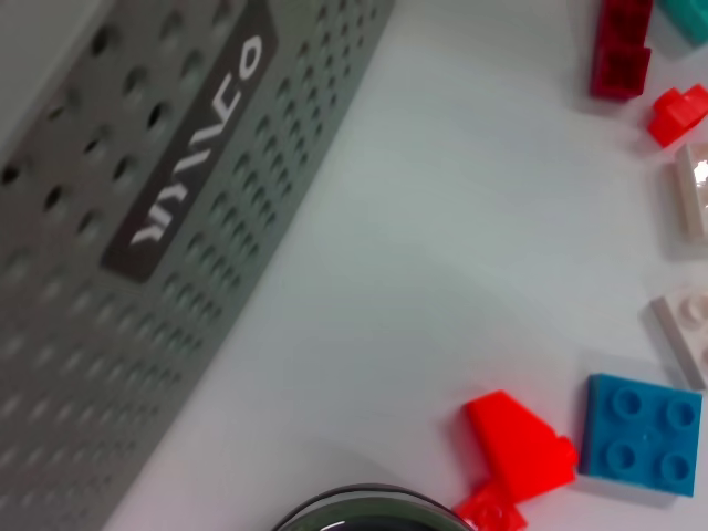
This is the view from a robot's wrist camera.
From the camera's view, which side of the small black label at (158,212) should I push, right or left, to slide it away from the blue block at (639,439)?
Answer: Right.
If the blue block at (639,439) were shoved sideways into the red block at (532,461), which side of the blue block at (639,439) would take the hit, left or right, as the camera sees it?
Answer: Left.
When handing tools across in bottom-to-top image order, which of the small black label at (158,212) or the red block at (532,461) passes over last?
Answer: The small black label.
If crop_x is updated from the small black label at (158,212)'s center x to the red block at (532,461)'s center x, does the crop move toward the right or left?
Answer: Right.
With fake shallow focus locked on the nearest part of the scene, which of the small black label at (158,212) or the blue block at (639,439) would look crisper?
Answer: The small black label.
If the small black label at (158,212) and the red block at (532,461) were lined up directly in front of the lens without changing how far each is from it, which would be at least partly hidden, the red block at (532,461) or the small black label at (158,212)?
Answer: The red block.
